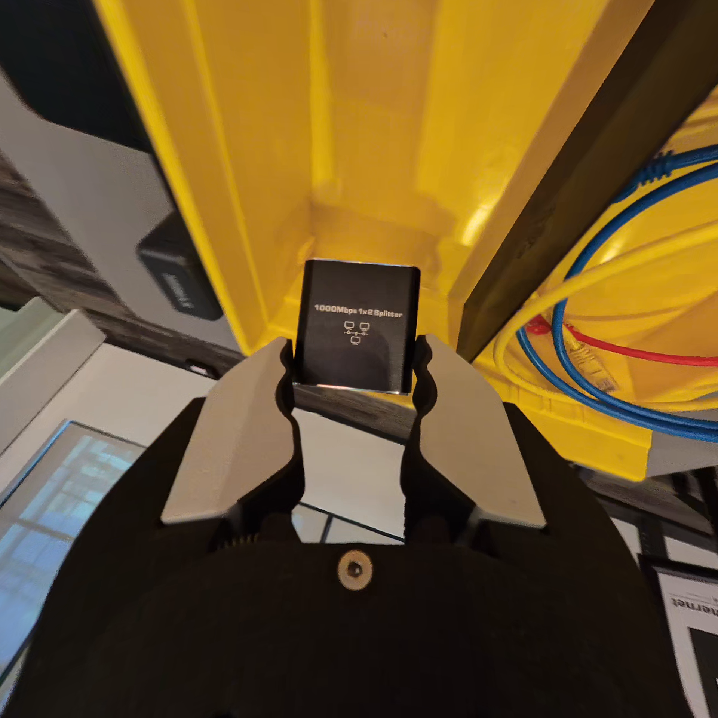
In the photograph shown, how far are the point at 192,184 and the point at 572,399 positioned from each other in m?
0.246

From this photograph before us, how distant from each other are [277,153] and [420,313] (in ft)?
0.448

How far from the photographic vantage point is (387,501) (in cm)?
243.8

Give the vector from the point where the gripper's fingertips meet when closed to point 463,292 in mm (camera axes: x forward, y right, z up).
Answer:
(92, 83, 44)

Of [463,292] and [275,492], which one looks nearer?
[275,492]

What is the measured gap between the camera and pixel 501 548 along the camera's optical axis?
56mm

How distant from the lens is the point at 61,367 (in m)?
2.476

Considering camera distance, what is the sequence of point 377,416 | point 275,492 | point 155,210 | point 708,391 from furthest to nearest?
point 377,416, point 155,210, point 708,391, point 275,492

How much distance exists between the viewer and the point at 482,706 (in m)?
0.037

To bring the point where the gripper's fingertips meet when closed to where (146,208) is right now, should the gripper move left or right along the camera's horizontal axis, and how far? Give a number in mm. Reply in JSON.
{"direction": "left", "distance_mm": 186}

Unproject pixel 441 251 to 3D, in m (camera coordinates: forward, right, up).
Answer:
(0.214, 0.058, 0.077)

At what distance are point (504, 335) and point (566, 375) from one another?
11.3 centimetres

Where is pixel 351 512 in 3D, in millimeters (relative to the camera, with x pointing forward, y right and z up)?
(2367, -60, -1206)

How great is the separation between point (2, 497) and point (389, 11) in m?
3.443

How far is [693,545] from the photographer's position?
4.187 ft

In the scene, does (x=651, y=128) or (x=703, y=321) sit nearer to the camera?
(x=651, y=128)

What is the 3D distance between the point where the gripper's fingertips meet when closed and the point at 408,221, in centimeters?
10.8

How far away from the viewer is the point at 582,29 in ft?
0.382

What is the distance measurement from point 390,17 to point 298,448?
18.0cm

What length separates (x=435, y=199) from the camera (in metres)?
0.186

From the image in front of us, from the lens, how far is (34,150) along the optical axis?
0.810 ft

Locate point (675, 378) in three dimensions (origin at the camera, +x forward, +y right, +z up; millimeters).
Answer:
(196, 207, -13)

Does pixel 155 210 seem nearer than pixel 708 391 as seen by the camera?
No

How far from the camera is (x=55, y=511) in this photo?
219.1 centimetres

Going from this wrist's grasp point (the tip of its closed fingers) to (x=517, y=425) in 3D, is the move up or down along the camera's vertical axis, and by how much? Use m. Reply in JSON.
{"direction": "down", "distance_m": 0.027}

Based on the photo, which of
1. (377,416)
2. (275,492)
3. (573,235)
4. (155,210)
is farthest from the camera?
(377,416)

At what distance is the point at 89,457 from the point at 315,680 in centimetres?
324.0
